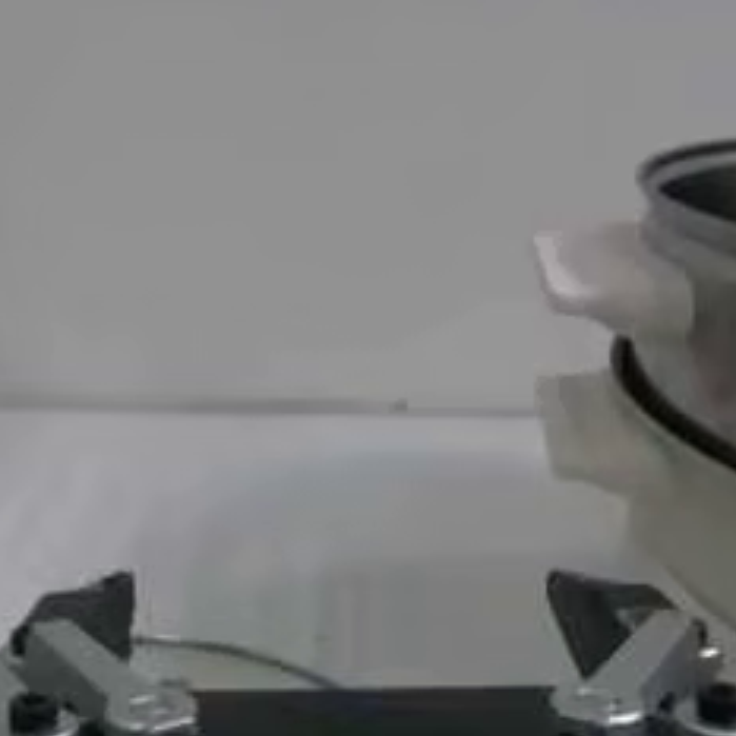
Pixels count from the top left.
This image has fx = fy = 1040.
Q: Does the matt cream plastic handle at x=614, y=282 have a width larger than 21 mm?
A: Yes
